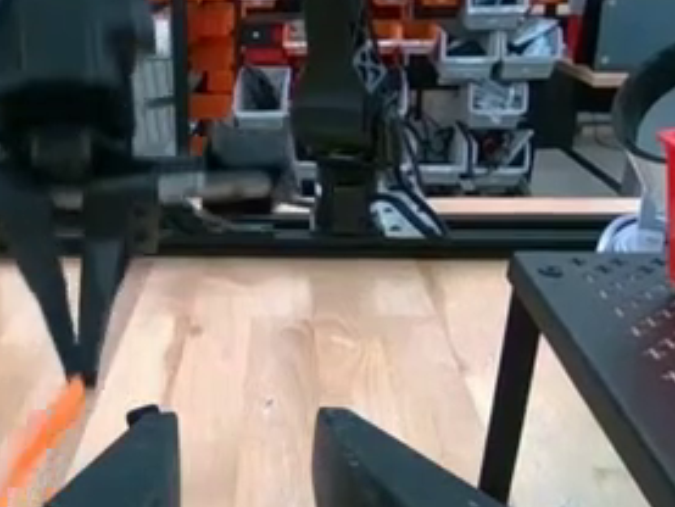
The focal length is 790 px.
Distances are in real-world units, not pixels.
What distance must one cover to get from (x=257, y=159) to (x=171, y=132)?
8.222 ft

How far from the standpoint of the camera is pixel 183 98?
2.699m

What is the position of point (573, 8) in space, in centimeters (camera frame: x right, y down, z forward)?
(60.3, -64.4, 231.4)

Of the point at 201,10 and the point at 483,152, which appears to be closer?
the point at 483,152

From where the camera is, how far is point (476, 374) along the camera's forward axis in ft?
1.774

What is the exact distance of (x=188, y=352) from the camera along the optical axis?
0.547 meters

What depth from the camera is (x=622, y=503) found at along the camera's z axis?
42.5 cm

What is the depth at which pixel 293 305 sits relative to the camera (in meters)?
0.630

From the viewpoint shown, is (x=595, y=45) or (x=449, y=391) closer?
(x=449, y=391)

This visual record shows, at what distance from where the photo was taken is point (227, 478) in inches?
16.39

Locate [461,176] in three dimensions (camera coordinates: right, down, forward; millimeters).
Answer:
(326, -208, 2325)

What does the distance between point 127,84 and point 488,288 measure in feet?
1.472

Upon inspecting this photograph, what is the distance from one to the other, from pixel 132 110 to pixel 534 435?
1.001ft

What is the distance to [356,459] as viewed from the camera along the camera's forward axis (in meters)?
0.088

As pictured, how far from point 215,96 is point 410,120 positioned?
0.697 metres

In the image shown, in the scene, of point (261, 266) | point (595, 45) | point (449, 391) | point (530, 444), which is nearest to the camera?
point (530, 444)

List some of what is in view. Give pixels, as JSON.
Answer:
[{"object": "band", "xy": [42, 442]}]

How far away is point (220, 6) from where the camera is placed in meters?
2.555
